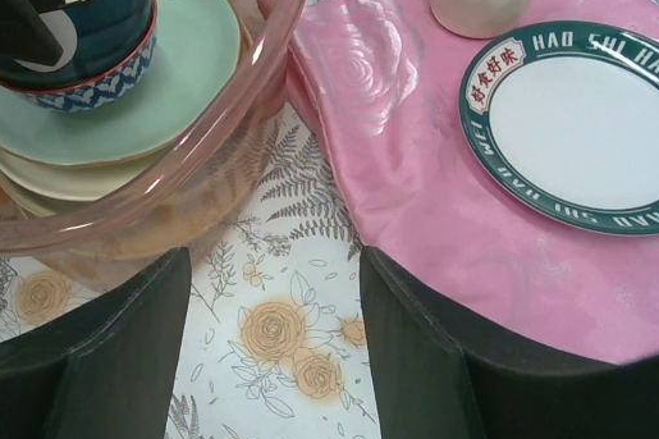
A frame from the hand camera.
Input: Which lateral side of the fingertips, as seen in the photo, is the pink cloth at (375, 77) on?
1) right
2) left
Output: 1) right
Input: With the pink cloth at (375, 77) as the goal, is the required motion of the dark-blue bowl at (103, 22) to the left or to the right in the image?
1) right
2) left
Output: 1) right
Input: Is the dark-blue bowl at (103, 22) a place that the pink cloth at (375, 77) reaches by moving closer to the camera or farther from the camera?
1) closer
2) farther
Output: 1) closer
